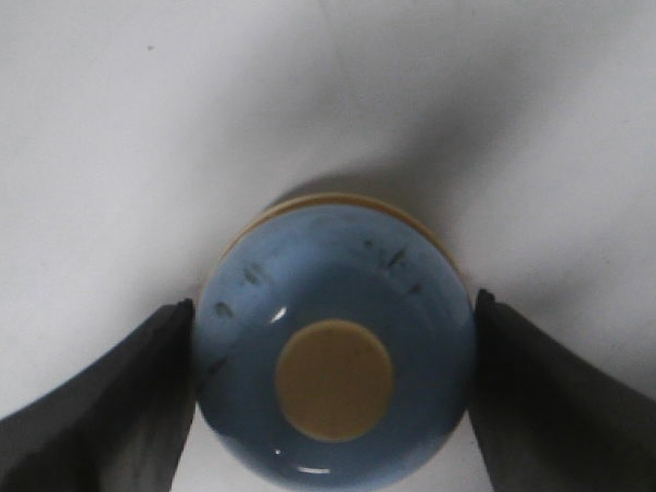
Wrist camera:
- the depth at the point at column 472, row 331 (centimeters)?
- Around 10.3cm.
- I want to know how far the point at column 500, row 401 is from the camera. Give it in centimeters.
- Around 10.2cm.
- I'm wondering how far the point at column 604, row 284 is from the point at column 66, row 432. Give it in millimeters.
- Around 121mm.
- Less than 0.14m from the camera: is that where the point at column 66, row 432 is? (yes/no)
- Yes.
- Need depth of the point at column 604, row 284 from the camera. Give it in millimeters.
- Around 134mm.
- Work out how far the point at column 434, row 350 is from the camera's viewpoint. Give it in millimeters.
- Around 96mm.
